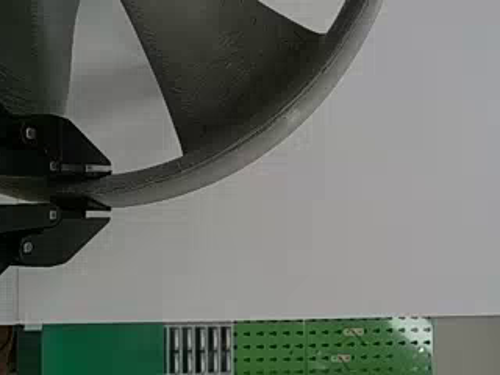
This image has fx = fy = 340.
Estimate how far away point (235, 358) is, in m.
1.25
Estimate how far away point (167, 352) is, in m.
1.09
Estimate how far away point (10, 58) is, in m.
0.16
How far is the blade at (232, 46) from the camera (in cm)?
15.9
